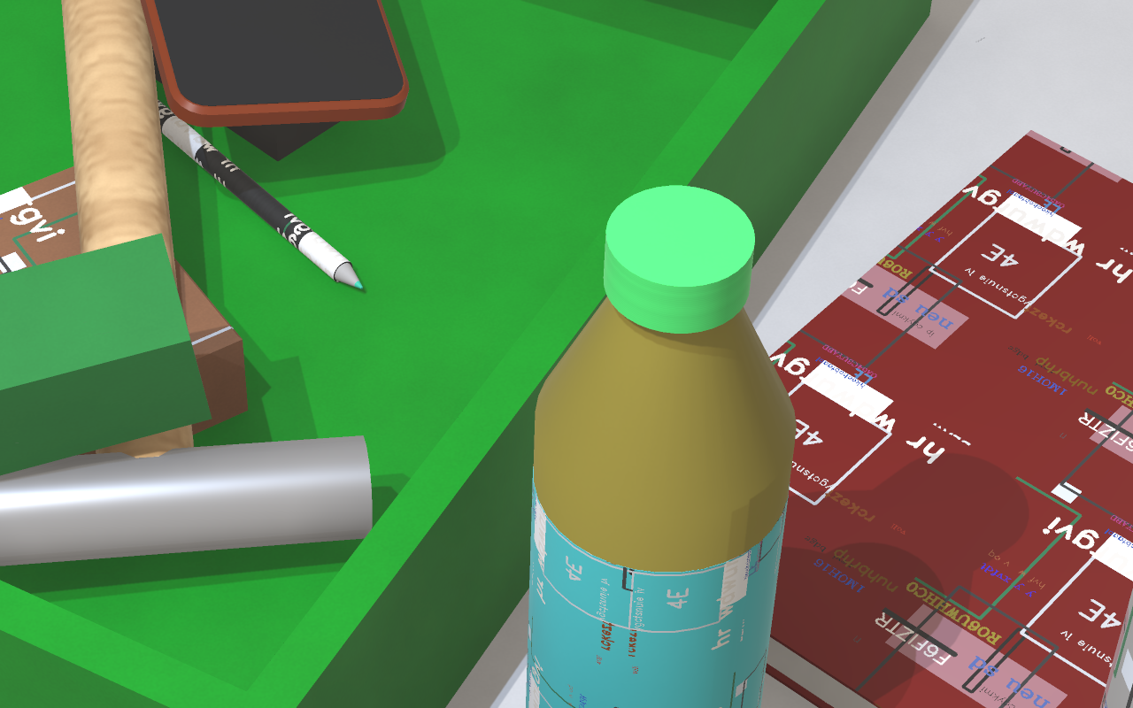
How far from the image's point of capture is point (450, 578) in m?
0.650

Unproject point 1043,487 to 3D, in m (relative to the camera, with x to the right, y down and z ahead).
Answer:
(0.126, 0.035, 0.719)

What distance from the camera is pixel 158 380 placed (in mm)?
657

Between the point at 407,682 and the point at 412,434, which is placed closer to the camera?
the point at 407,682

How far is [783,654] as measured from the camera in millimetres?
686

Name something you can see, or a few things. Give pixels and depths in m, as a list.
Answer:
- bottle [660, 474]: 0.561 m

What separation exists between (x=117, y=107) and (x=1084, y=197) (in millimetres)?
282

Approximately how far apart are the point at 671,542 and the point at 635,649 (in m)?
0.037

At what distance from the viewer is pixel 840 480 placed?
71.9 centimetres

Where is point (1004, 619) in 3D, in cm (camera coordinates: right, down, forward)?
(11.1, 6.7, 68.7)

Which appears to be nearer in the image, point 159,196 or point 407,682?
point 407,682

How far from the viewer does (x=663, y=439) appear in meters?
0.558

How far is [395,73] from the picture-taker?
2.575 ft

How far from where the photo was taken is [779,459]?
1.881 feet

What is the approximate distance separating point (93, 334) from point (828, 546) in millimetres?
196

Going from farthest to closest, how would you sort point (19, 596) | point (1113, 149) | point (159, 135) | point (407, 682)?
point (1113, 149) > point (159, 135) > point (407, 682) > point (19, 596)

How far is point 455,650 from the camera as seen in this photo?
67.2 cm

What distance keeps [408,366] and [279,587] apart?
86mm
